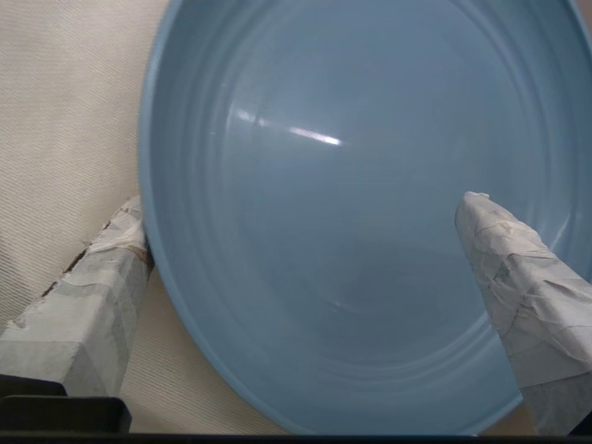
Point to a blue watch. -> I don't see the blue watch anywhere in the frame.
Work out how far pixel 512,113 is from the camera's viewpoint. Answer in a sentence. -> By my estimate, pixel 512,113 is 0.175 m from the camera.
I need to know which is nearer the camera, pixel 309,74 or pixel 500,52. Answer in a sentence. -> In this photo, of pixel 309,74 and pixel 500,52, the one closer to the camera is pixel 309,74.
